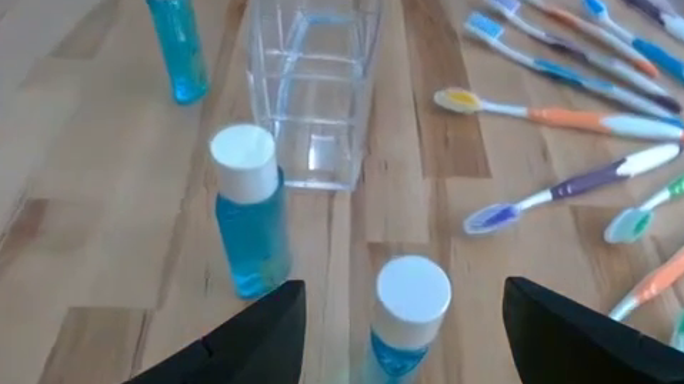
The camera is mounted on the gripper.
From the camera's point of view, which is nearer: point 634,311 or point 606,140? Point 634,311
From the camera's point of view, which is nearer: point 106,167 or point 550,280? Point 550,280
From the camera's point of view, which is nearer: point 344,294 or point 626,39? Point 344,294
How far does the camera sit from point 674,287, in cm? 23.4 centimetres
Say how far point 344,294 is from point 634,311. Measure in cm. 14.9 centimetres
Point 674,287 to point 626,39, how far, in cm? 24.5 centimetres
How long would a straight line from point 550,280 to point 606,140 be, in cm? 12.9 centimetres
